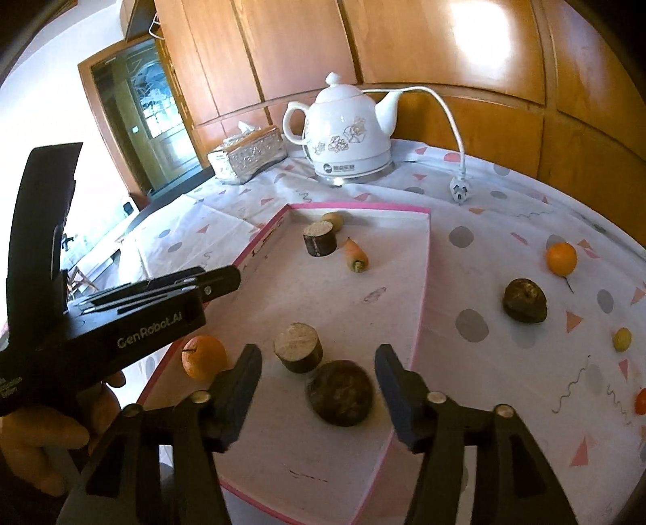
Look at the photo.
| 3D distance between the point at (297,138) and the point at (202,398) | 481 mm |
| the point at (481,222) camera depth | 240 mm |
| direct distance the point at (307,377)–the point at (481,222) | 254 mm |
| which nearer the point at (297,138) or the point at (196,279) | the point at (196,279) |
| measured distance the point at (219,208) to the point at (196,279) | 385 mm |
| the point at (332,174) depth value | 396 mm |
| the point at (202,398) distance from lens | 73 mm |
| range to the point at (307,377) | 175 mm |
